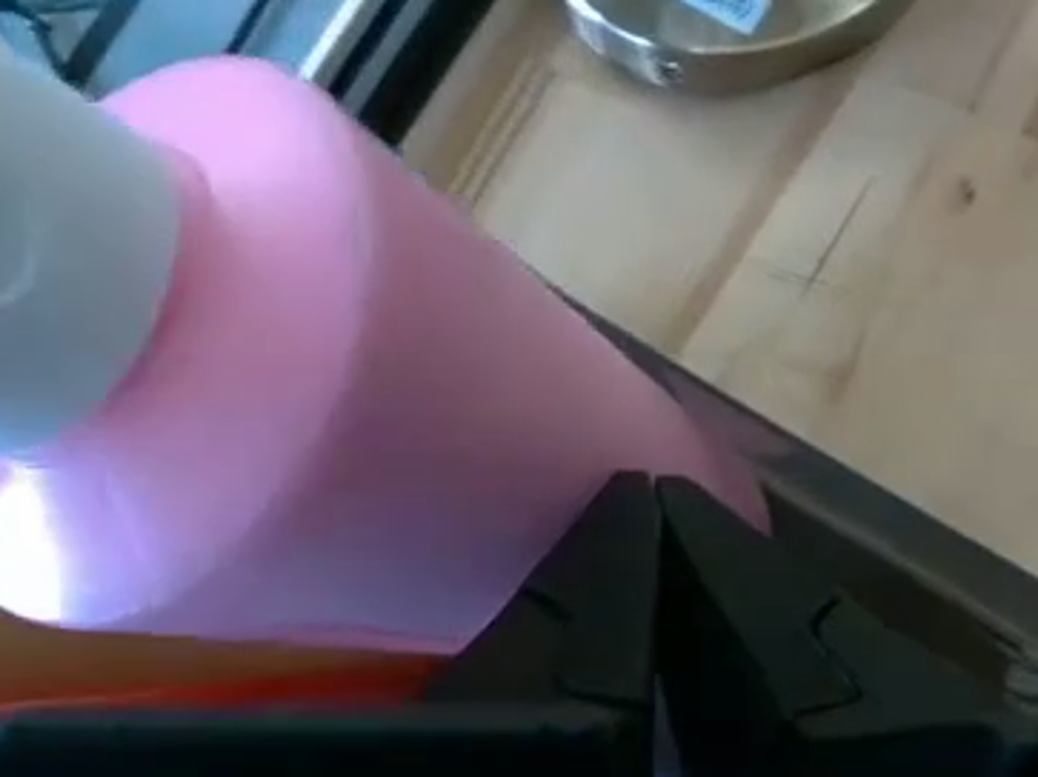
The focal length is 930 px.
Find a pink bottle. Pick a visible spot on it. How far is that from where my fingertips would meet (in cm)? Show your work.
Where the fingertips would meet: at (655, 534), depth ≈ 11.0 cm
Pink bottle: at (281, 421), depth ≈ 7.0 cm
Ahead = object depth - fingertip depth = 7.0 - 11.0 = -4.0 cm
Right of the fingertips ≈ -3.2 cm
Down from the fingertips ≈ -1.5 cm
Straight-line distance = √(ahead² + right² + down²) = √((-4.0)² + (-3.2)² + (-1.5)²) = 5.3 cm
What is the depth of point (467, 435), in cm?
8.3
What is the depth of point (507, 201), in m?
0.227
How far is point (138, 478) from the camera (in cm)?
7.1
